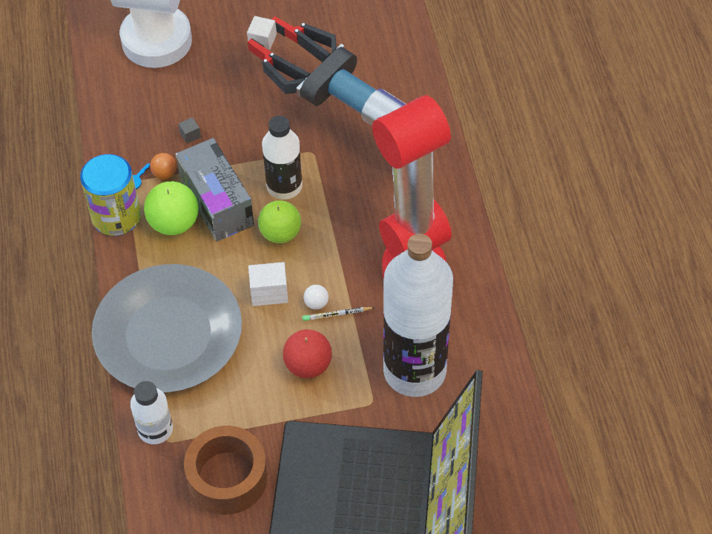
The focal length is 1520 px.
The distance between the lens and the block @ (x=268, y=284) is 2.15 m.
Comparing the ball @ (x=163, y=166) with the bottle @ (x=417, y=319), the nearer to the camera is the bottle.
The image puts the box @ (x=216, y=189) at a depth of 2.22 m.
From the lens, pixel (x=391, y=251) is about 2.14 m away.
Looking through the camera, pixel (x=214, y=349) is about 2.14 m away.
The estimated depth of pixel (x=141, y=337) from the camera is 2.16 m.
The real-world distance between the bottle @ (x=417, y=319) and the box @ (x=216, y=189) is approximately 0.44 m.
Looking through the camera, pixel (x=156, y=211) is about 2.21 m away.
